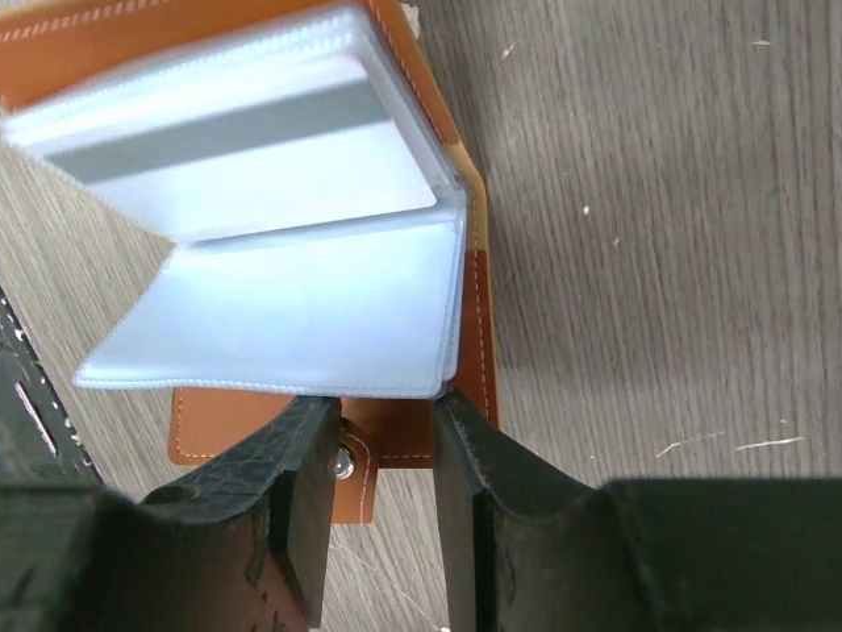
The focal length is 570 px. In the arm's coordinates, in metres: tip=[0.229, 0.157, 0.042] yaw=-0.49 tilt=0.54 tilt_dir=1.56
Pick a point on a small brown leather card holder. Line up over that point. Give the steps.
Small brown leather card holder: at (26, 52)
Spot straight below the gripper: (383, 392)
Gap right in the image ~ -0.067 m
Gap up in the image ~ 0.081 m
Image right, in the arm's axes = (cos(yaw), sin(yaw)) = (cos(-0.49), sin(-0.49)) = (0.882, -0.471)
Image up, in the arm's axes = (-sin(yaw), cos(yaw)) = (0.471, 0.882)
Move = gap right * image right + gap up * image up = -0.067 * (0.882, -0.471) + 0.081 * (0.471, 0.882) = (-0.021, 0.103) m
Target = tip + move = (0.229, 0.157) + (-0.021, 0.103) = (0.208, 0.260) m
Length of the move = sqrt((-0.021)**2 + 0.103**2) = 0.105 m
Lined up before moving (within 0.02 m)? 0.105 >= 0.02, so no
